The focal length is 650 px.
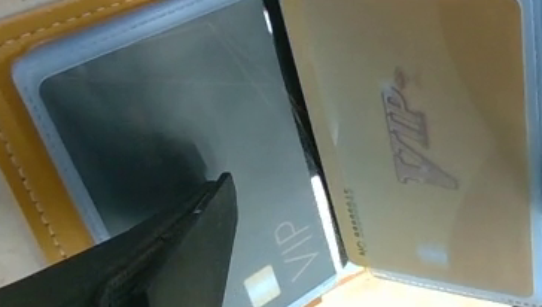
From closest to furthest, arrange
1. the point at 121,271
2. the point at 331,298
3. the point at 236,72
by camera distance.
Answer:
the point at 121,271, the point at 236,72, the point at 331,298

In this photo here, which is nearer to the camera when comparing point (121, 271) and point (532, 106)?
point (121, 271)

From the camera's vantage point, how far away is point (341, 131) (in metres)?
0.157

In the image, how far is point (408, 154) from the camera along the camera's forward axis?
15.1 centimetres

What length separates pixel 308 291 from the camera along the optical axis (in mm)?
181

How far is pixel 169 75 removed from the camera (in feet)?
0.469

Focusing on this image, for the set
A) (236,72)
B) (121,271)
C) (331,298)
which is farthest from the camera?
(331,298)

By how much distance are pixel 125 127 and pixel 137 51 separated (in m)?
0.016

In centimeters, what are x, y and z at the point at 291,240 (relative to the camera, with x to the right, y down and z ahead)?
(0.6, 2.3, 17.3)

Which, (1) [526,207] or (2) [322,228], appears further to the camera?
(2) [322,228]

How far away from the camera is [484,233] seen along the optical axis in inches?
5.96

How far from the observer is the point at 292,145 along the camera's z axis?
0.163 meters

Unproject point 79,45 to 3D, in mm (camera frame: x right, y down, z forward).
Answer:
(-36, -21, 133)

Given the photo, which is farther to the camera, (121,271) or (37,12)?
(37,12)

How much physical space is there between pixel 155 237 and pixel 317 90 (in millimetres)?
60

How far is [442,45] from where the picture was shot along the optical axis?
0.428 ft

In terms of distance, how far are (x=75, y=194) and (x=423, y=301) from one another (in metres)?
0.135

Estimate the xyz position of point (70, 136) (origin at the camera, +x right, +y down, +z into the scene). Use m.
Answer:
(-0.039, -0.004, 0.138)

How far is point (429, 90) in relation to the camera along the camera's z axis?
0.138 metres

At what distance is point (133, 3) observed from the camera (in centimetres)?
14.2

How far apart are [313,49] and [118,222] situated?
0.057 m

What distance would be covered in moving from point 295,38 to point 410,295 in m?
0.116
